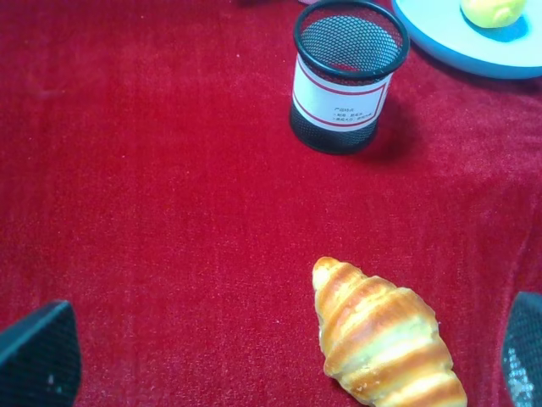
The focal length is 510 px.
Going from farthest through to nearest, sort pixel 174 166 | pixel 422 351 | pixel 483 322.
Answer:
pixel 174 166 → pixel 483 322 → pixel 422 351

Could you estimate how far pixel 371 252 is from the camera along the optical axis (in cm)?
41.0

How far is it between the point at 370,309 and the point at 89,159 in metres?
0.27

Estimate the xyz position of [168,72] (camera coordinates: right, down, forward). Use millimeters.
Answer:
(-101, -126, 505)

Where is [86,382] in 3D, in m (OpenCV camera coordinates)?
(-0.123, 0.121, 0.347)

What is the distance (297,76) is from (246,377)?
0.770ft

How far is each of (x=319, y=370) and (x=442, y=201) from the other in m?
0.18

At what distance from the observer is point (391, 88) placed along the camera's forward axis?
1.666 ft

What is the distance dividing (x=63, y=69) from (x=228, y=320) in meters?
0.30

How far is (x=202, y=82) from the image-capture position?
1.640 feet

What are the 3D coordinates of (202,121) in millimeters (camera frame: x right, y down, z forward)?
(-63, -73, 473)

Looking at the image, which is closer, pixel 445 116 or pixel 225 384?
pixel 225 384

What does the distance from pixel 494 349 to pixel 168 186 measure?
0.921 feet

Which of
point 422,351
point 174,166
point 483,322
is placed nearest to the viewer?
point 422,351

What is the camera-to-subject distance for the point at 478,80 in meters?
0.52

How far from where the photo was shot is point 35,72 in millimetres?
496

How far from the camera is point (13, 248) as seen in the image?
397 mm

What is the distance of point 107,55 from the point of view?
0.51m

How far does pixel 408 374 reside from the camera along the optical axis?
12.53 inches

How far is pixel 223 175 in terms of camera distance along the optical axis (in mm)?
443

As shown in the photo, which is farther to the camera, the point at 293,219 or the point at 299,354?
the point at 293,219

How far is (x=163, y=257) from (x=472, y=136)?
299mm

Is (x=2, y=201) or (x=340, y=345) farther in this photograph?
(x=2, y=201)
